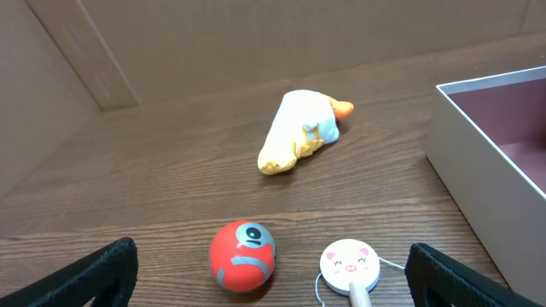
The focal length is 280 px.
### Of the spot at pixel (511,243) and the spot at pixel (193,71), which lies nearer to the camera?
the spot at pixel (511,243)

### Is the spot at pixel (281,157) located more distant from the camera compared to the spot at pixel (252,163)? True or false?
false

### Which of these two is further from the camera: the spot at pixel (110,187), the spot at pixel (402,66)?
the spot at pixel (402,66)

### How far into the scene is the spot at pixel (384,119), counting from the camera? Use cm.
40.6 centimetres

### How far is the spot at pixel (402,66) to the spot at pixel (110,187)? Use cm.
55.2 centimetres

